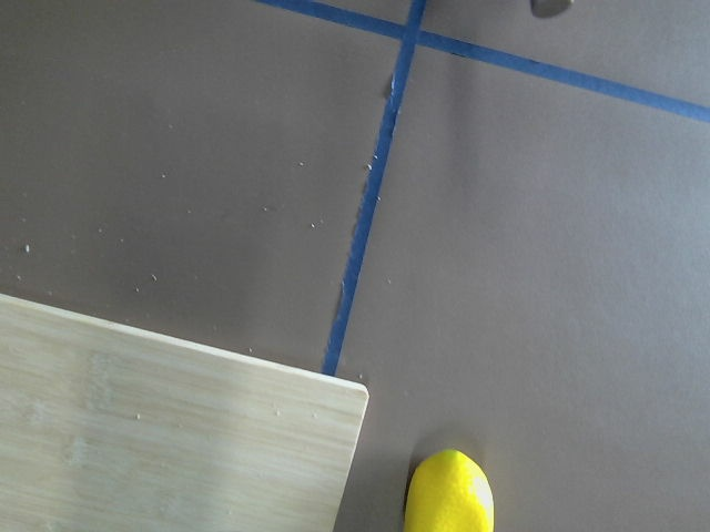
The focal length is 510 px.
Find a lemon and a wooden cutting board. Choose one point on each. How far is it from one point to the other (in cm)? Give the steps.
Lemon: pixel (449, 499), depth ≈ 32.2 cm
Wooden cutting board: pixel (134, 429), depth ≈ 33.5 cm
Gap across the image ≈ 20.7 cm
Depth gap = 33.5 − 32.2 = 1.3 cm
Distance = √(gap across the image² + depth gap²) = √(20.7² + 1.3²) = 20.7 cm
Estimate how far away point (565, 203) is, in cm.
36.8
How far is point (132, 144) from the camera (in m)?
0.348
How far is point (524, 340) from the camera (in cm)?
36.7
